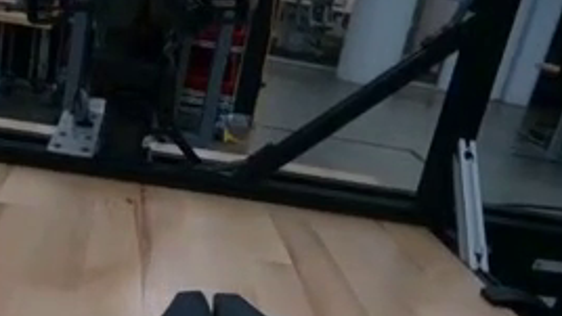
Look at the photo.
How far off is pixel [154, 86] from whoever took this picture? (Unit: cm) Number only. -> 70.7
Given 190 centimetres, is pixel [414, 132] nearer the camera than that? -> No.
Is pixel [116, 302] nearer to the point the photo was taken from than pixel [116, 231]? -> Yes.
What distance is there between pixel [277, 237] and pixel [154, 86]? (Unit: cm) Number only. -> 20.3
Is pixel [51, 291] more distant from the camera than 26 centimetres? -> Yes.
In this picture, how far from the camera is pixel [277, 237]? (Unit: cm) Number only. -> 67.9
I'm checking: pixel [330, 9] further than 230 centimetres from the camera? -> Yes.
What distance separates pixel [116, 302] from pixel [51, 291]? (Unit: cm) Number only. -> 4.8
